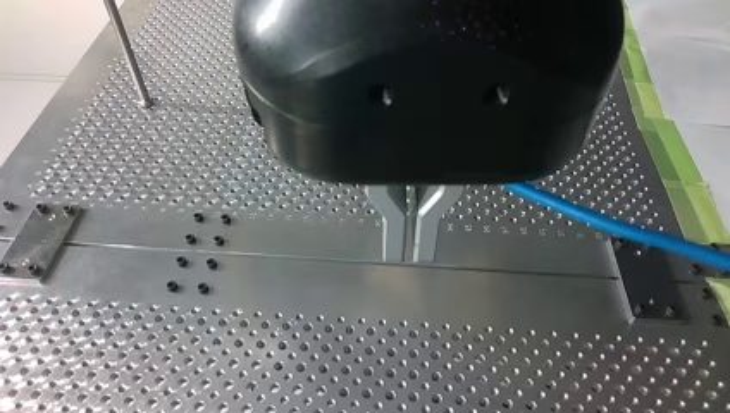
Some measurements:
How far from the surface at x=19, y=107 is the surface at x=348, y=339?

178.0cm

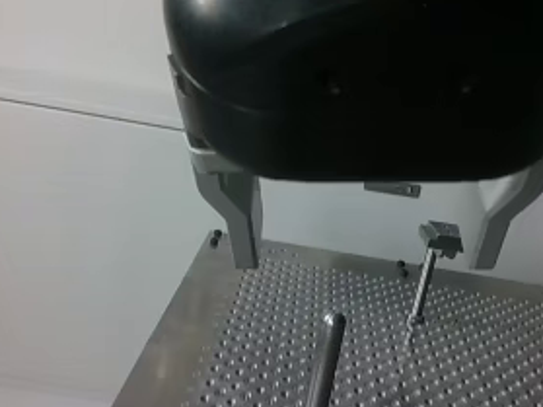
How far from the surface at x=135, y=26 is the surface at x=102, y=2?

8.6cm

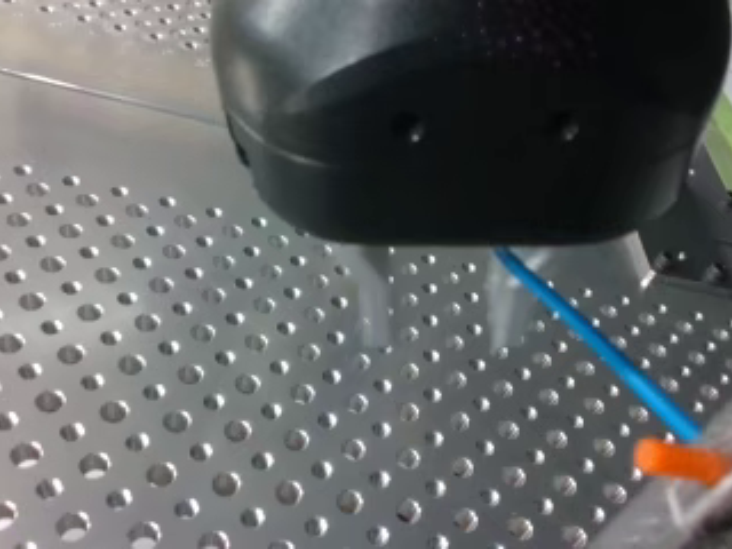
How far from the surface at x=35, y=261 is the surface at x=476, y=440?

18.0cm

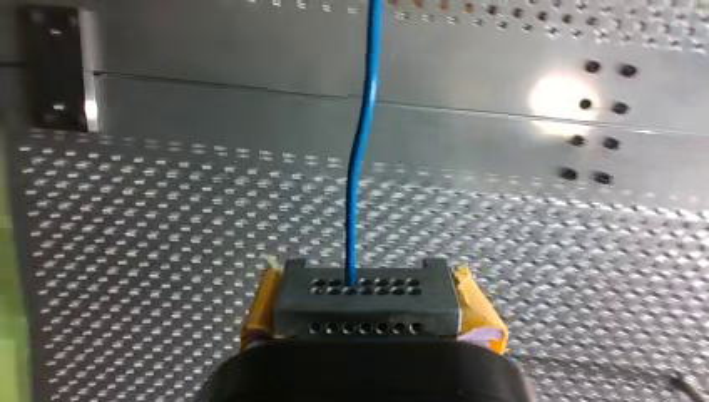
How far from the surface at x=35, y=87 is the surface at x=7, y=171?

8.5cm

